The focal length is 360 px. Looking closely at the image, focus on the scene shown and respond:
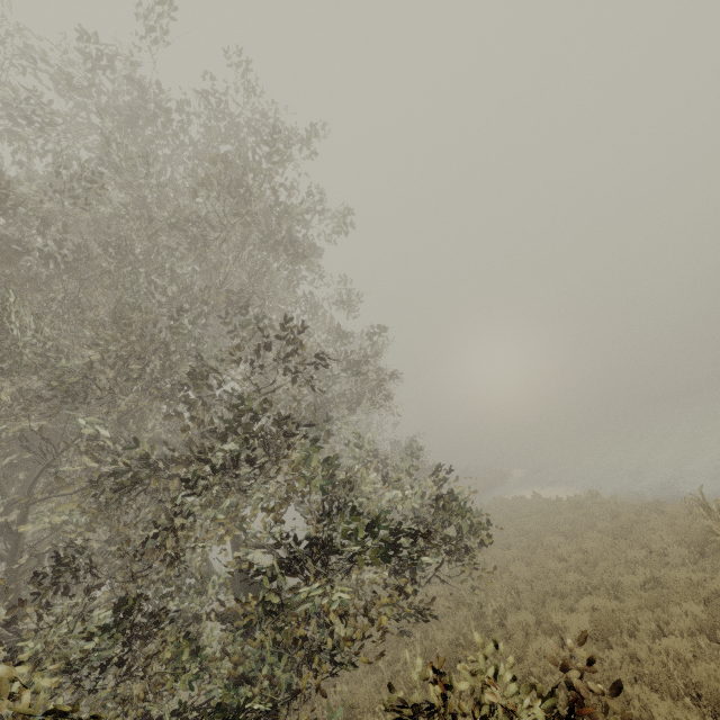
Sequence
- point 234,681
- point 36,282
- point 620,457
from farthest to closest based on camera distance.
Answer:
point 620,457
point 36,282
point 234,681

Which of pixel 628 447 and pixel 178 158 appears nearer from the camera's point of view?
pixel 178 158

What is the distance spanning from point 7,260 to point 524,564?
16454 millimetres

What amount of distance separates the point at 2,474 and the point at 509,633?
12.1m

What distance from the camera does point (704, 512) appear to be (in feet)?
30.1

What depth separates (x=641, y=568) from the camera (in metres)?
9.57

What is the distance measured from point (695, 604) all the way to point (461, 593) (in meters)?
7.52

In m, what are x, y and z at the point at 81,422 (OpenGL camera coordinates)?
(-3.65, -0.82, -4.72)

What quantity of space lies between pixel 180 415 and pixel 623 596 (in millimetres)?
11590

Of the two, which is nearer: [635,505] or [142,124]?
[142,124]

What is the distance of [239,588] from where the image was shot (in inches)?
330

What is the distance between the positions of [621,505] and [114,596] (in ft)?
58.1

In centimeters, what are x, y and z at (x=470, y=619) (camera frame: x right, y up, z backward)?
(336, -787, -1093)

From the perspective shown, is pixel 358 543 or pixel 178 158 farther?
pixel 178 158

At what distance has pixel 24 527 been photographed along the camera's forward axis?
5.59m

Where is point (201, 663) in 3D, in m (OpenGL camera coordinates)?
(-2.57, -4.92, -5.85)

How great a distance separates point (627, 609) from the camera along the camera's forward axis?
8.48 m

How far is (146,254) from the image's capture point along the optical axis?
23.3ft

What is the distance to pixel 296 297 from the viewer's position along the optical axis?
1173cm

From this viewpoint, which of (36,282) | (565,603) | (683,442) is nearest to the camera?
(36,282)

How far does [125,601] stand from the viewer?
3.97 meters
